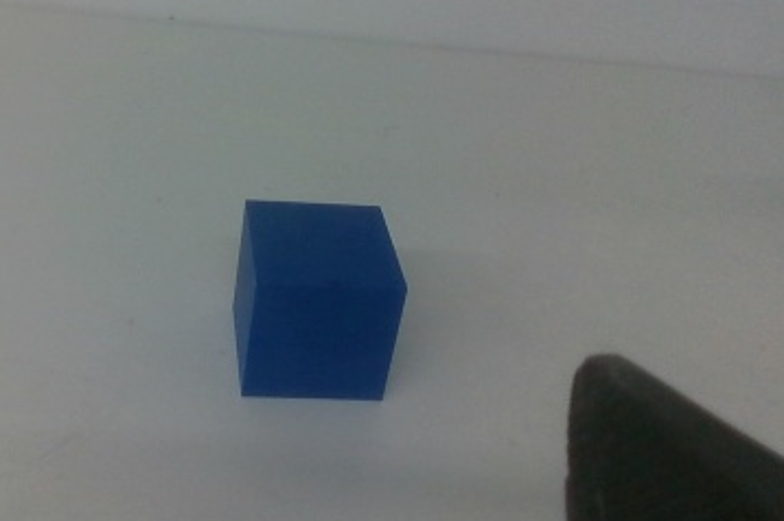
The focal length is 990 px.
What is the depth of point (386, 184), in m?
0.482
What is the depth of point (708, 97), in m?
0.604
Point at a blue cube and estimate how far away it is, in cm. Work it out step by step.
Position in the image: (314, 300)
Edges: (316, 397), (324, 205)
Span in the image = sqrt((324 - 316)**2 + (397 - 205)**2) = 192 px
True span ~ 6.7 cm
Depth = focal length * true span / span in the image = 990 * 6.7 / 192 = 34.5 cm
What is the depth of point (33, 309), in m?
0.378
